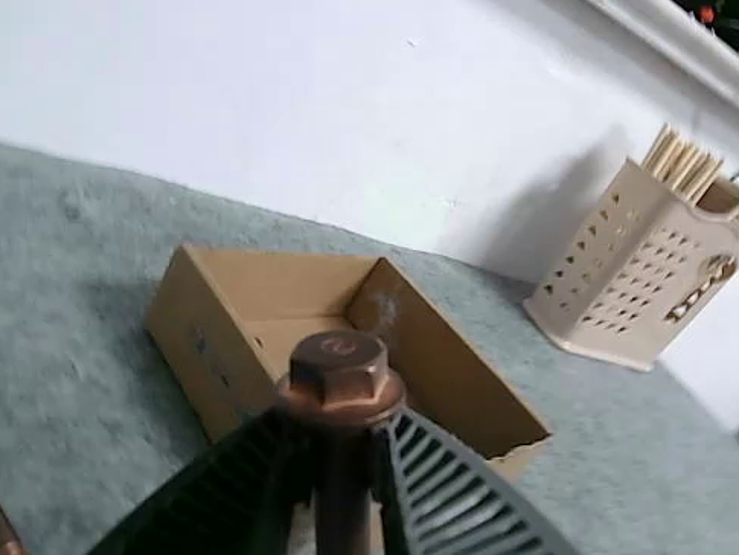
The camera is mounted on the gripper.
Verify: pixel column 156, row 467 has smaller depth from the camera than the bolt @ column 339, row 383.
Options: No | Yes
No

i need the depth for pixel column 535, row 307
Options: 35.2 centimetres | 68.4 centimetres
68.4 centimetres

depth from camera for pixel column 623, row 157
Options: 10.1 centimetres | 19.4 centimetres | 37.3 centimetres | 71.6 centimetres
71.6 centimetres

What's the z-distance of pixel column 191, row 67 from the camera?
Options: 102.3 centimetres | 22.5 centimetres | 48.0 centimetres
48.0 centimetres

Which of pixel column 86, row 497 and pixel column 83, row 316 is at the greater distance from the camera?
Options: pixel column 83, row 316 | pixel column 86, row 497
pixel column 83, row 316

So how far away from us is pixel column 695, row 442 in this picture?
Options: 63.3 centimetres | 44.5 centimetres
63.3 centimetres

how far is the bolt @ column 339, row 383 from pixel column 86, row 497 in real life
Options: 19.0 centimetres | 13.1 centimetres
19.0 centimetres

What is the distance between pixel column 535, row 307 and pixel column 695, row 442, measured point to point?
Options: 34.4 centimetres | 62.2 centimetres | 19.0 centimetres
19.0 centimetres

